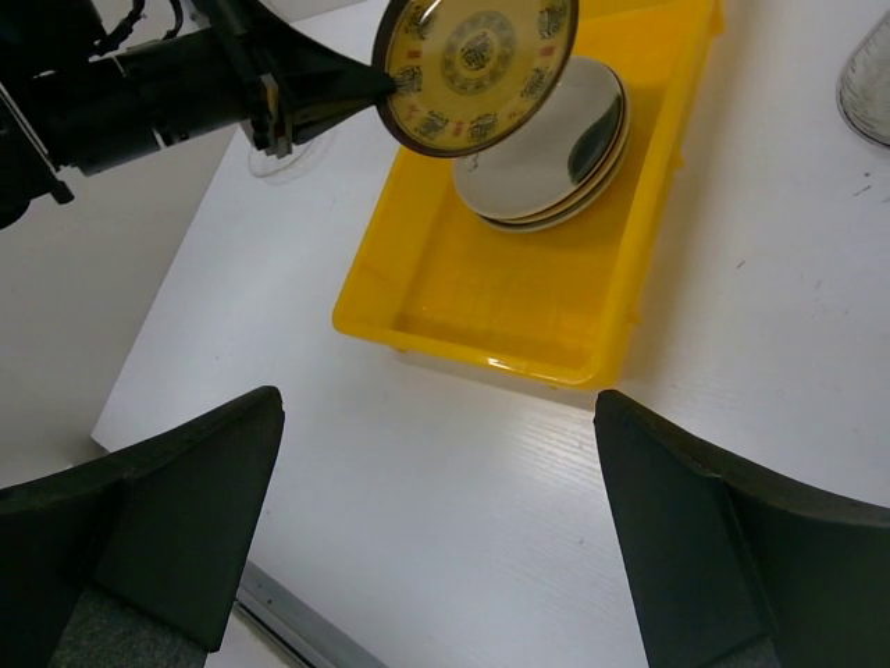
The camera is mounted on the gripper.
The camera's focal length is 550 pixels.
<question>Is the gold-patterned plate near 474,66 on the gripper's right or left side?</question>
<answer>Right.</answer>
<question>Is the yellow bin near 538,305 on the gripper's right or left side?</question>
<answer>Right.</answer>
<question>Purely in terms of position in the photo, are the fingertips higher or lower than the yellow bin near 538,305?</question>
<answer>Lower.</answer>
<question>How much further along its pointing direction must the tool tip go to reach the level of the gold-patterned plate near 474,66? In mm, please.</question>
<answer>~289 millimetres.</answer>
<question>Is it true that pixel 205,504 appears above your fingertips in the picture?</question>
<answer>No.</answer>
